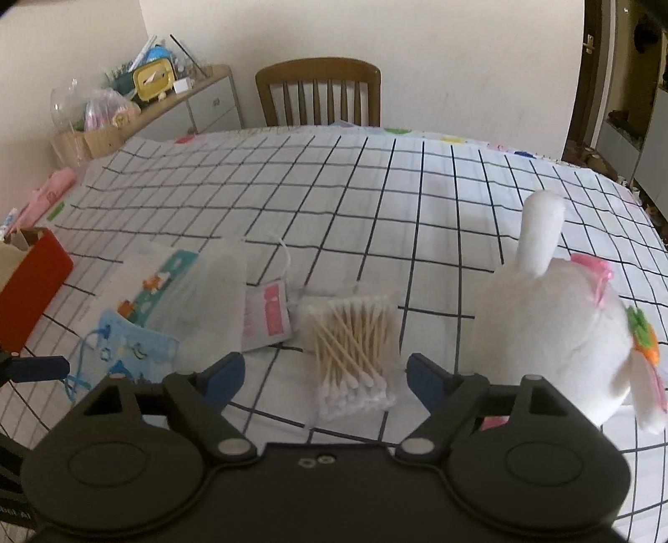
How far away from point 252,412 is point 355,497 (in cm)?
14.8

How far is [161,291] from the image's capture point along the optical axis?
0.22 m

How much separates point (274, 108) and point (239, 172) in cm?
80.9

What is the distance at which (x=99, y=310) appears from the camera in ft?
0.71

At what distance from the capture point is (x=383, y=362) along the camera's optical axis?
0.17 m

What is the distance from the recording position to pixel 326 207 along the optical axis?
301mm

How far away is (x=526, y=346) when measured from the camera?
11.6 cm

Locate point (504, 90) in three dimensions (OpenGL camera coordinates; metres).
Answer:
(0.618, 0.677, -0.794)

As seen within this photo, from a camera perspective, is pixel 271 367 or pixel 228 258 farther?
pixel 228 258

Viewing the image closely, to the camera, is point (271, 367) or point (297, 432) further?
point (271, 367)

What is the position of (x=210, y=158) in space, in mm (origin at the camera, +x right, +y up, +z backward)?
(-177, 191, -419)

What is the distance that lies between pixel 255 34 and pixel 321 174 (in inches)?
37.21

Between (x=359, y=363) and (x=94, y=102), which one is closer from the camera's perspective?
(x=359, y=363)

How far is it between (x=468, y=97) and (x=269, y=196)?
3.133 feet

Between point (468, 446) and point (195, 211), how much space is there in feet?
1.14

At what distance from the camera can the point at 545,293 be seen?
0.375 feet

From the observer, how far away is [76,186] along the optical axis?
487 mm

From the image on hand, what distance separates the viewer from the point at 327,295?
0.23 meters

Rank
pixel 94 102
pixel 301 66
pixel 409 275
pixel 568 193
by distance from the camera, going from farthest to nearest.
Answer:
pixel 301 66 → pixel 94 102 → pixel 568 193 → pixel 409 275

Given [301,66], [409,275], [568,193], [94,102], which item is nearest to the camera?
[409,275]

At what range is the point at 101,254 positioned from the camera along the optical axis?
12.06 inches

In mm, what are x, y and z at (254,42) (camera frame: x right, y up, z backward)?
(-267, 881, -855)

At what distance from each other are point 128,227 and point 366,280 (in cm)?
30.8
